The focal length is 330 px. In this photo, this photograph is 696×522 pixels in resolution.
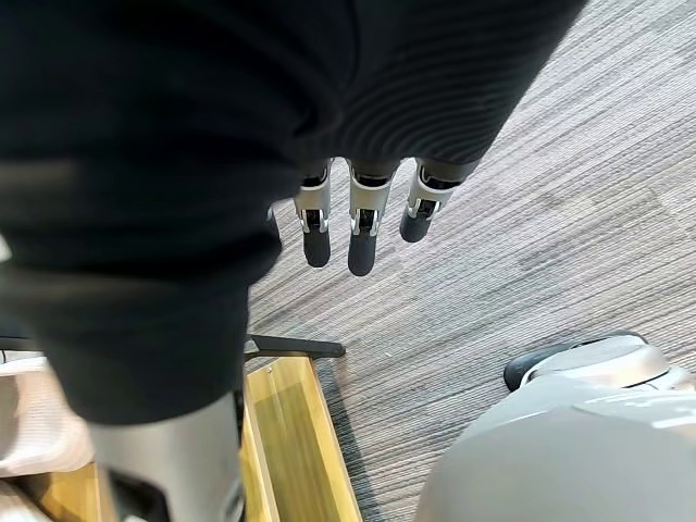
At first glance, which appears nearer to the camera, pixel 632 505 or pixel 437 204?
pixel 632 505

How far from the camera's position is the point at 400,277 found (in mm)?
637

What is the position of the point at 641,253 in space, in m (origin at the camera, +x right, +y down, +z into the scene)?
(0.430, -0.026, 0.461)

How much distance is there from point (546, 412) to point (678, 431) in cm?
4.1

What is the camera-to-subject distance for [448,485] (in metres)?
0.136

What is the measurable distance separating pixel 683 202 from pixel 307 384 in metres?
0.621

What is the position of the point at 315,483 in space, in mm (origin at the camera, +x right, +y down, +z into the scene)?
(-33, 338, 529)

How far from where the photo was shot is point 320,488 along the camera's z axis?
525 millimetres

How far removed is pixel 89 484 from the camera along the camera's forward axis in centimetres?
26.7

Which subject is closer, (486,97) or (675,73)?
(486,97)

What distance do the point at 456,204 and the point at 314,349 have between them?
0.370 m

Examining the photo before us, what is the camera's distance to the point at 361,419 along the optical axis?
0.622 metres

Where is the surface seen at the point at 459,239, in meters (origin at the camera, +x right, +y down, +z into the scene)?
(0.222, -0.060, 0.594)

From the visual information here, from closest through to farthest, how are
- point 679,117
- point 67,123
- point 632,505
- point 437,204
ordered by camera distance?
point 67,123
point 632,505
point 437,204
point 679,117

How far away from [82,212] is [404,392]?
0.614 meters

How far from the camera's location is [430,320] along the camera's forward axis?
594 millimetres

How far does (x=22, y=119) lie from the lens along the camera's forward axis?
0.037 metres

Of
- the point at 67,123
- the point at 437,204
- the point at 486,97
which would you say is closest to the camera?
the point at 67,123

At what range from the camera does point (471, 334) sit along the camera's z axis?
21.81 inches

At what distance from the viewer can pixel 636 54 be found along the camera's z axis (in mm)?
503

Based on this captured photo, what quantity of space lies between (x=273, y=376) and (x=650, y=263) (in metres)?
0.609

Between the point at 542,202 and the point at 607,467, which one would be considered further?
the point at 542,202

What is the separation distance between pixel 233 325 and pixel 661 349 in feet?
1.944
